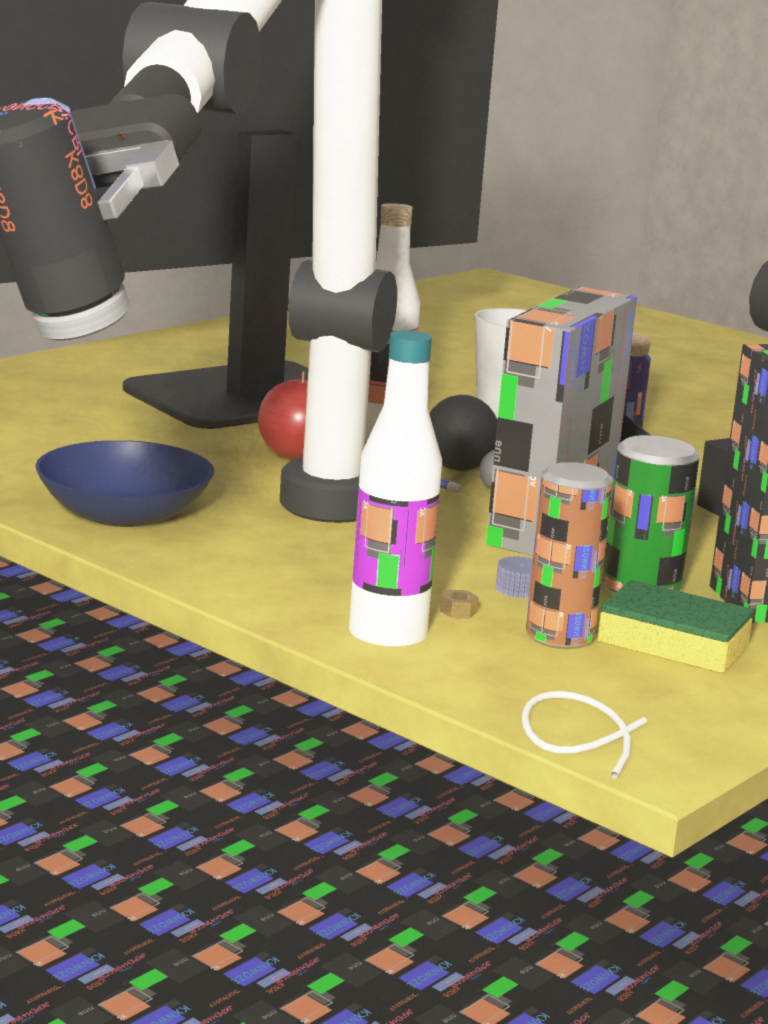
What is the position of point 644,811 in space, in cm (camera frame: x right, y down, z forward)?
(16.6, 19.1, 122.4)

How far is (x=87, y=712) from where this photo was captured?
3.43 m

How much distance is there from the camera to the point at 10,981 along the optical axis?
263.1 cm

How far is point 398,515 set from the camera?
139.7cm

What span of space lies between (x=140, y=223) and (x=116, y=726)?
5.464 ft

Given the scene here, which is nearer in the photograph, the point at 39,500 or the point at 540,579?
the point at 540,579

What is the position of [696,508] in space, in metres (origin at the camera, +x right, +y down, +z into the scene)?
(0.291, -0.003, 1.783)

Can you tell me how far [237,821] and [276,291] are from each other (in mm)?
1347

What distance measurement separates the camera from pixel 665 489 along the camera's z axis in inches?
59.82

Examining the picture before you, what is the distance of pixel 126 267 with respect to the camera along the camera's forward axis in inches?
74.13

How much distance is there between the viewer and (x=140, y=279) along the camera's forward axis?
17.196 feet

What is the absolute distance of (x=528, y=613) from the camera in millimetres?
1459

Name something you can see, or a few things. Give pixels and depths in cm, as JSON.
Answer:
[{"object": "jar", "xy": [56, 224], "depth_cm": 108.2}, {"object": "ball", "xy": [463, 431], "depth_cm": 179.7}]

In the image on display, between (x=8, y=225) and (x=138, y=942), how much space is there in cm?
183.7

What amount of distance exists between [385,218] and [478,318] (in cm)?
16.1

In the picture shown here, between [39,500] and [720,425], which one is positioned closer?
[39,500]

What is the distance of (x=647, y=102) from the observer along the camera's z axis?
19.774 ft

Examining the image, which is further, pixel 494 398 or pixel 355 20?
pixel 494 398
